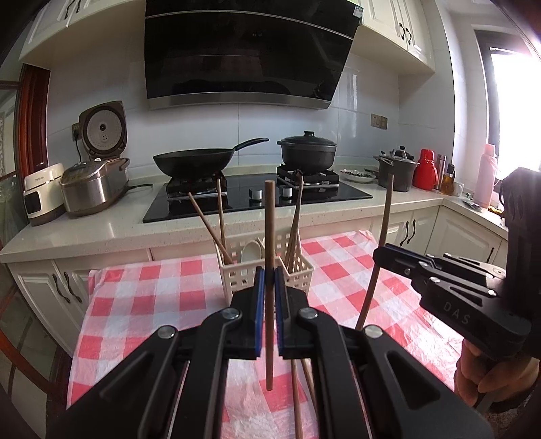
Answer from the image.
Prompt: Estimate how far from the lens point x=426, y=128 is.
Response: 1027 millimeters.

Prompt: Estimate how far from the lens point x=285, y=92 is.
Response: 848 millimeters.

Prompt: Estimate how far from the lens point x=401, y=227 is.
Response: 806 millimeters.

Prompt: Estimate how far from the lens point x=406, y=141 is.
Response: 1240 millimeters.

Prompt: Estimate how far from the lens point x=346, y=73 is.
Response: 997 millimeters.

